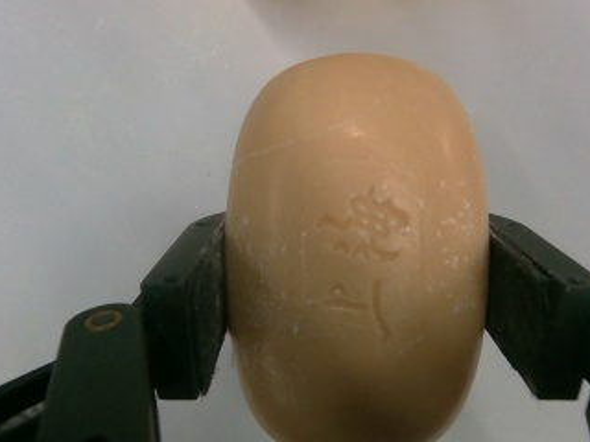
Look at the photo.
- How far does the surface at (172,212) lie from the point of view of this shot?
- 14.7 centimeters.
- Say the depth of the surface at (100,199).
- 14.8 centimeters.
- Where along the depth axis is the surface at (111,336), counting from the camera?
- 6.5 centimeters.
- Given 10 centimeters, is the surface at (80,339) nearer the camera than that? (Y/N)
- Y.
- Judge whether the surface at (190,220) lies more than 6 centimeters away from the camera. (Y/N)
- Y.
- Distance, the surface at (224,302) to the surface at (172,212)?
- 7.0 centimeters.
